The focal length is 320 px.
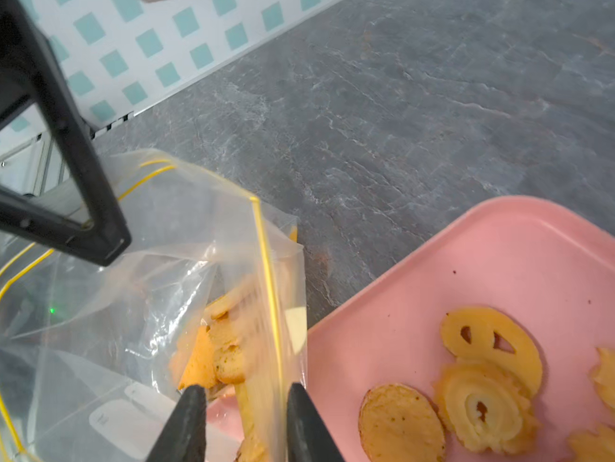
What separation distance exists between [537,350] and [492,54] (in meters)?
0.238

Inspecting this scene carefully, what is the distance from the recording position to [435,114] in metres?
0.291

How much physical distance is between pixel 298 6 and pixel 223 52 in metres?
0.127

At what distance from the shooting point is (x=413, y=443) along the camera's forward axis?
0.574 ft

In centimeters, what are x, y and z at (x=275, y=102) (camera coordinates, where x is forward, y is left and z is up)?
(34.7, 3.7, 13.1)

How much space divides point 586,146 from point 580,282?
3.79 inches

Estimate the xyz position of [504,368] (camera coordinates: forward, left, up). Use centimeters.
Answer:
(18.5, -9.7, -6.5)

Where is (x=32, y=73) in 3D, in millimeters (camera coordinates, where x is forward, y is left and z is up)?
(81, 83, 44)

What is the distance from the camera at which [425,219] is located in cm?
24.6

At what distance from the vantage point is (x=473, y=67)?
309 millimetres

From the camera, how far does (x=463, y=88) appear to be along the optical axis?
299 mm

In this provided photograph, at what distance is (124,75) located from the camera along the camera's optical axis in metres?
0.438

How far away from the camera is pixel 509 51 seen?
308mm

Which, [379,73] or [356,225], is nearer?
[356,225]

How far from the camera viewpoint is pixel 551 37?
306mm

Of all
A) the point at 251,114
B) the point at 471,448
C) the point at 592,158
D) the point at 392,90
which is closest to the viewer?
the point at 471,448

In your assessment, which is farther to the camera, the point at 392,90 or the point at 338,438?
the point at 392,90

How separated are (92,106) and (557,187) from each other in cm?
56.1

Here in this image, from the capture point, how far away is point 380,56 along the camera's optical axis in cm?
34.4

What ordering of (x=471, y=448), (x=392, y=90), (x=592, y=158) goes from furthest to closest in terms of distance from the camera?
1. (x=392, y=90)
2. (x=592, y=158)
3. (x=471, y=448)

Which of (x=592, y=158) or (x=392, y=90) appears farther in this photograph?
(x=392, y=90)

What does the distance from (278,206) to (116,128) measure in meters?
0.292
